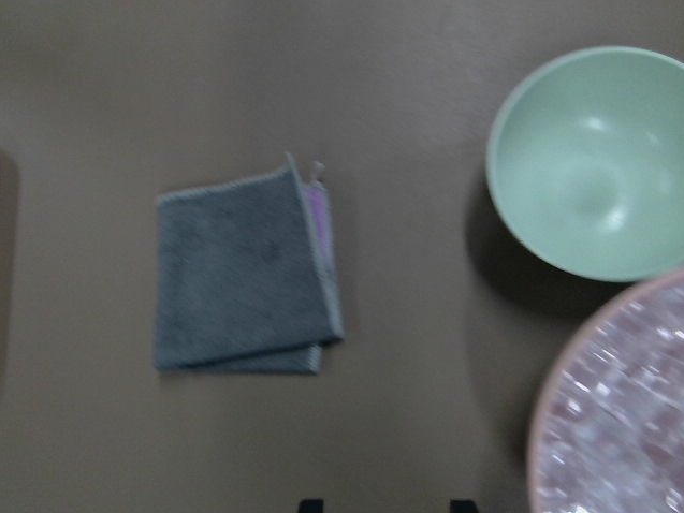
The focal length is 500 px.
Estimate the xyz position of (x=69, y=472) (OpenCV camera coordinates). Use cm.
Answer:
(-19.2, 15.2, 35.0)

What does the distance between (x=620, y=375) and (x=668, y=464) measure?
0.161ft

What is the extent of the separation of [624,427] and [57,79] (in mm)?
459

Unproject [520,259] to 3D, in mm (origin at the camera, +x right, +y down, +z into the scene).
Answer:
(117, 2, 326)

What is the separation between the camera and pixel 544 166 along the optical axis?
0.321m

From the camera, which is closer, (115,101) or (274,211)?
(274,211)

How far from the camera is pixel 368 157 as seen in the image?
350 mm

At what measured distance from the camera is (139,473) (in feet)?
1.124

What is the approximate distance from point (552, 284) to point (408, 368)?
0.108 metres

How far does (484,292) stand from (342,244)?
3.97 inches

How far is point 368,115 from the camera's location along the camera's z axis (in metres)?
0.354

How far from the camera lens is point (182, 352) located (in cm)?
34.1

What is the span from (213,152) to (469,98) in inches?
7.43

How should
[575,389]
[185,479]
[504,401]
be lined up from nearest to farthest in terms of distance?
[575,389], [504,401], [185,479]

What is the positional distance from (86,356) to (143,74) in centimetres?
21.8

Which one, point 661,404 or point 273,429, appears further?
point 273,429

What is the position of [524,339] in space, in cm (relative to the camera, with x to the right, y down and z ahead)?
(11.7, 5.4, 31.9)

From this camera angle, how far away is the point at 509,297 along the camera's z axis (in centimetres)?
32.4

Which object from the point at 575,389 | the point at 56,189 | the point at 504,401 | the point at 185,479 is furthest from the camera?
the point at 56,189

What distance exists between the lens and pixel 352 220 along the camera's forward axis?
0.345 meters

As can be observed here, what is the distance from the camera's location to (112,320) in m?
0.361

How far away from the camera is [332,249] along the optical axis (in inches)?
13.29
